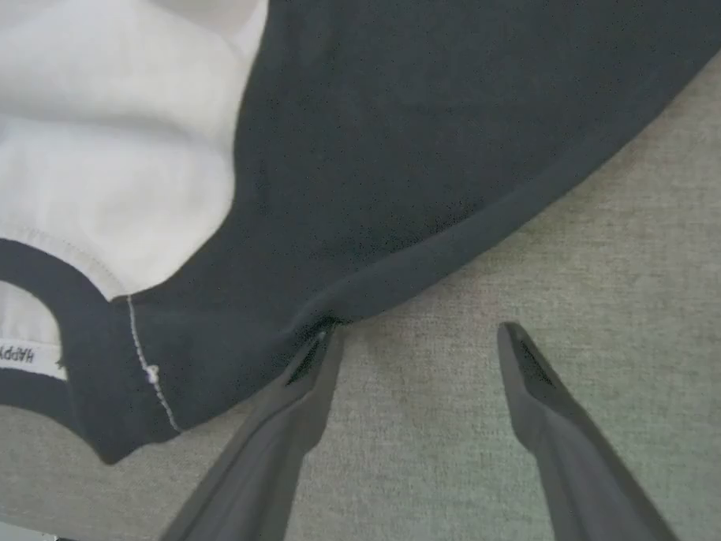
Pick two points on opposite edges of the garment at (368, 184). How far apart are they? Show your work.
True span: about 8.7 cm
Opposite edges: (263, 34), (436, 280)
Apparent span = sqrt((436 - 263)^2 + (280 - 34)^2) = 301 px
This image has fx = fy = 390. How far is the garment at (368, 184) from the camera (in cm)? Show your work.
Distance from the camera = focal length * true span / apparent span = 390 * 8.7 / 301 = 11.3 cm
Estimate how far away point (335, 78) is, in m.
0.111
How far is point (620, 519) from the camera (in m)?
0.061
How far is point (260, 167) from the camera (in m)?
0.113
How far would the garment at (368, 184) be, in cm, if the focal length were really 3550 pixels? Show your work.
Distance from the camera = focal length * true span / apparent span = 3550 * 8.7 / 301 = 102.6 cm
